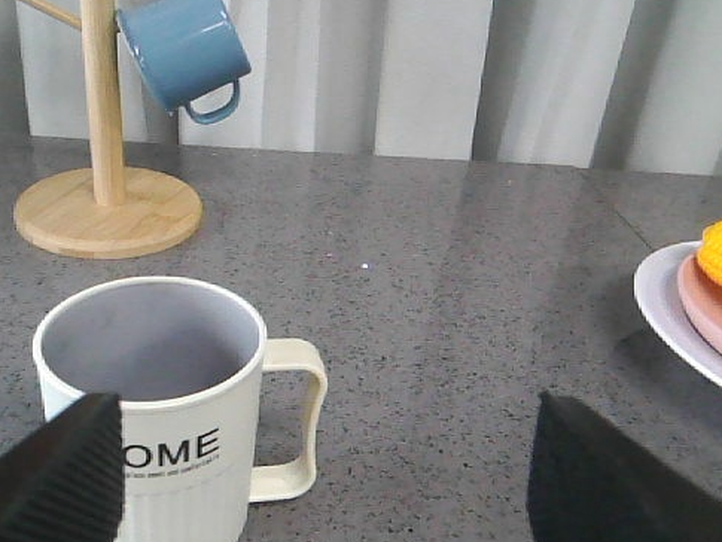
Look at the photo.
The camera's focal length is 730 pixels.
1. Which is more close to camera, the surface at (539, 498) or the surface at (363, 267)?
the surface at (539, 498)
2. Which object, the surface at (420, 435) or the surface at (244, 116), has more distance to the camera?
the surface at (244, 116)
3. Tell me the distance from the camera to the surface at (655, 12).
67.7 cm
